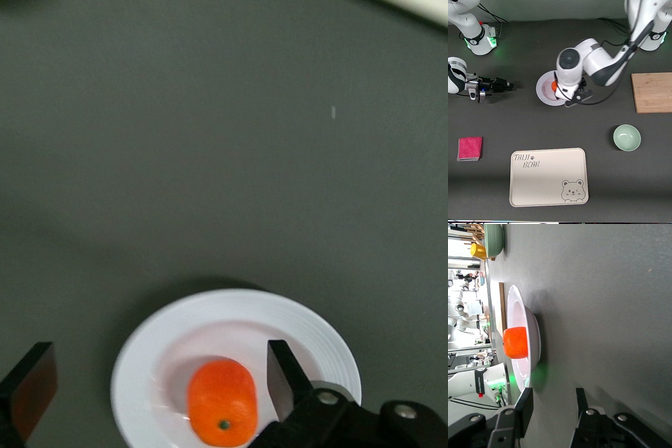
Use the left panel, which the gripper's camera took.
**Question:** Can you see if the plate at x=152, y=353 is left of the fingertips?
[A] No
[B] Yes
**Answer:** [B]

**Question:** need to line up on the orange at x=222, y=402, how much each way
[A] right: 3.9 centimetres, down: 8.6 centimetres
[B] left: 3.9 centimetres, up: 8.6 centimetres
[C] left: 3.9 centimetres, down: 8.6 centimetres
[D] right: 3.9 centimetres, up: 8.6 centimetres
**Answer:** [A]

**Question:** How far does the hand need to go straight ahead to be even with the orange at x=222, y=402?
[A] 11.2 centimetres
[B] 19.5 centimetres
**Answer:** [A]

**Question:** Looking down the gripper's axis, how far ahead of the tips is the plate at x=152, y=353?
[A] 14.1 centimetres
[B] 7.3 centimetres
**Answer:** [A]

